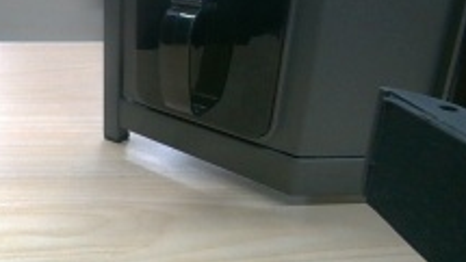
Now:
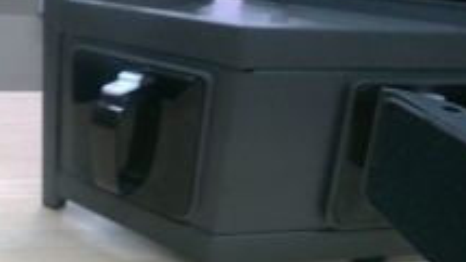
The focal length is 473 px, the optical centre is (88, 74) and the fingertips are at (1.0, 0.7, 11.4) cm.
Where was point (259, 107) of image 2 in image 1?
[351, 7]
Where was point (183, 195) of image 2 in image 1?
[262, 114]
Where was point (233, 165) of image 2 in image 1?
[319, 76]
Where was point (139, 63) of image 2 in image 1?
out of view
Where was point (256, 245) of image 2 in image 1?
[346, 171]
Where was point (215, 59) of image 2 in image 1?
out of view
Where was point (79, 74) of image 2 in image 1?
out of view
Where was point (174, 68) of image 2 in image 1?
out of view
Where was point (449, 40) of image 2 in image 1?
out of view
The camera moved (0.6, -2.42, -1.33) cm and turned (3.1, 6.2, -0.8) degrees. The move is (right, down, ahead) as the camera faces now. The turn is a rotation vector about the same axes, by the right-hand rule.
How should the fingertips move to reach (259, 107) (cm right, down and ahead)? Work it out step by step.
Match in image 1: (351, 7)
Lens distortion: small
Without the rotation = (351, 7) rotated by (-3.1, -6.2, 0.8) degrees = (287, 39)
Shift in y = 39 − 107 = -68 px
Pixels from centre = 39 − 74 = -35 px
Depth = (focal length × move down − pixels from centre × move ahead) ÷ shift = (473 × (-2.42) − (-35) × (-1.33)) ÷ (-68) = (-1144.66 − 46.55) ÷ (-68) = -1191.21 ÷ (-68) = 17.5 cm
Right of the camera = (x − centre x) × depth ÷ focal length = (259 − 88) × 17.5 ÷ 473 = 6.3 cm
Down from the camera = (y − centre y) × depth ÷ focal length = (107 − 74) × 17.5 ÷ 473 = 1.2 cm
Offset = (right, down, depth) − fingertips = (6.3, 1.2, 17.5) − (1.0, 0.7, 11.4) = (5.3, 0.5, 6.1) cm
Between the fingers? no
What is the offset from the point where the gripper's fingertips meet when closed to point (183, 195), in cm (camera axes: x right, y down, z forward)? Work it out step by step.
Match in image 1: (262, 114)
Lens distortion: small
Without the rotation = (262, 114) rotated by (-3.1, -6.2, 0.8) degrees = (206, 140)
Shift in y = 140 − 195 = -55 px
Pixels from centre = 140 − 74 = 66 px
Depth = (focal length × move down − pixels from centre × move ahead) ÷ shift = (473 × (-2.42) − 66 × (-1.33)) ÷ (-55) = (-1144.66 − (-87.78)) ÷ (-55) = -1056.88 ÷ (-55) = 19.2 cm
Right of the camera = (x − centre x) × depth ÷ focal length = (183 − 88) × 19.2 ÷ 473 = 3.9 cm
Down from the camera = (y − centre y) × depth ÷ focal length = (195 − 74) × 19.2 ÷ 473 = 4.9 cm
Offset = (right, down, depth) − fingertips = (3.9, 4.9, 19.2) − (1.0, 0.7, 11.4) = (2.9, 4.2, 7.8) cm
Between the fingers? no
